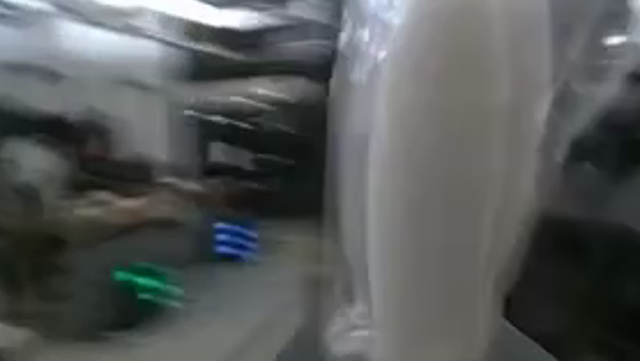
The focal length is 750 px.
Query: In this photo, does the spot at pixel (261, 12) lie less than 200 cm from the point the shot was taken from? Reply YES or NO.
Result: NO.
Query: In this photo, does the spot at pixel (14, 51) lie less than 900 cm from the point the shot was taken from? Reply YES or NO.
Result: YES.
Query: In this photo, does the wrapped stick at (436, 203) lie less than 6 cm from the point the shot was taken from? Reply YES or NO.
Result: NO.
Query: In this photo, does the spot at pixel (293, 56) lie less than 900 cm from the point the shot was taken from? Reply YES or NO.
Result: YES.
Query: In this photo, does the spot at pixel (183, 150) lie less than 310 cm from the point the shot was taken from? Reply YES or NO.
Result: NO.
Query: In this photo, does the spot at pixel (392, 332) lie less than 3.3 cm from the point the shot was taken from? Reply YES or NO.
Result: NO.
